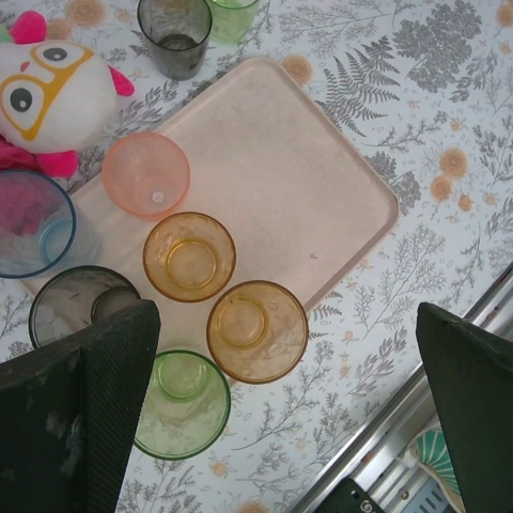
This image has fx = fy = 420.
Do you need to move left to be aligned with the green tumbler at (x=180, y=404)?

yes

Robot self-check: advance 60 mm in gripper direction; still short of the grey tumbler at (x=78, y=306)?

yes

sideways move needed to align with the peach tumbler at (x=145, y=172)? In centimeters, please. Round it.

Lining my fingers up with the peach tumbler at (x=145, y=172) takes a sideways move of 15 cm left.

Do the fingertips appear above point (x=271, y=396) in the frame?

Yes.

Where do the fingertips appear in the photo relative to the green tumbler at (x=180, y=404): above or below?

In the photo, the fingertips are above the green tumbler at (x=180, y=404).

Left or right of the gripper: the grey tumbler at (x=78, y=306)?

In the photo, the grey tumbler at (x=78, y=306) is found to the left of the gripper.

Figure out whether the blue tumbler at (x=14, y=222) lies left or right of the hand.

With respect to the fingers, the blue tumbler at (x=14, y=222) is located on the left.

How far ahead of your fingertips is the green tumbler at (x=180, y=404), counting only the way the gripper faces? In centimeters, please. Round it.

Moving straight along its axis, the tool tip reaches the level of the green tumbler at (x=180, y=404) after 8 cm.

